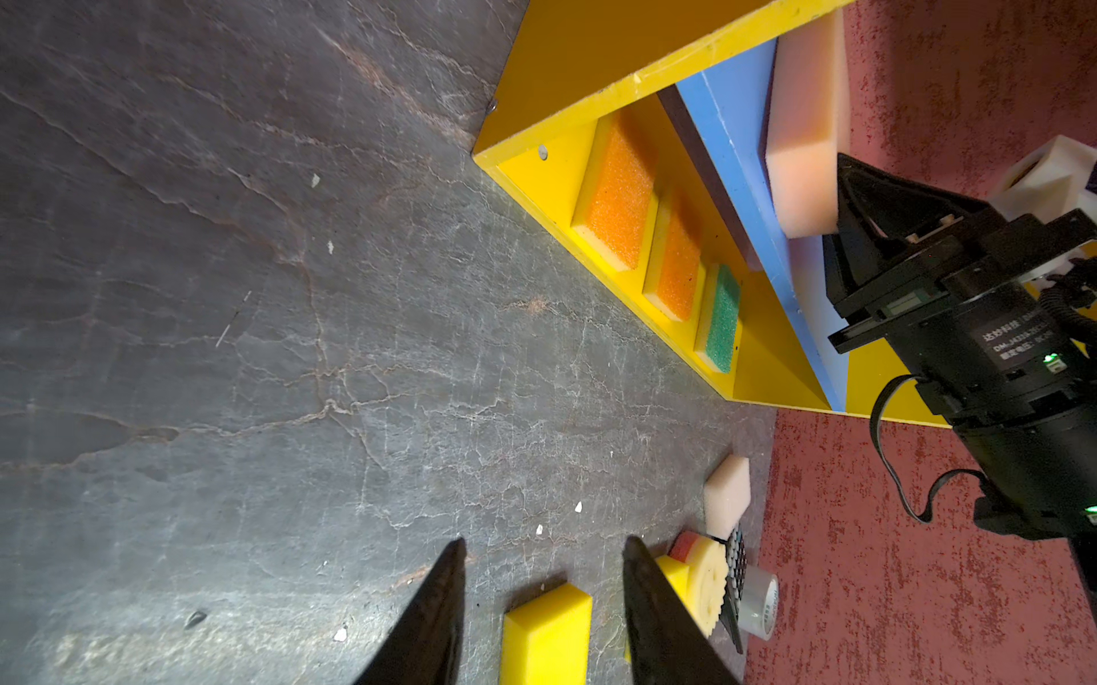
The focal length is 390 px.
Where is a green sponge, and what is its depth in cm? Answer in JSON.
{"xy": [714, 346], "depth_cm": 46.6}
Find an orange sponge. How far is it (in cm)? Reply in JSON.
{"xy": [615, 208], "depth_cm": 30.8}
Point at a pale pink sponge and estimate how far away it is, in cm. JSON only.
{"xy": [729, 481], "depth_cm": 54.1}
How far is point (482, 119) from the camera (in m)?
0.25
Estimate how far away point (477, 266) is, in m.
0.25
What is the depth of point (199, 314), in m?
0.15
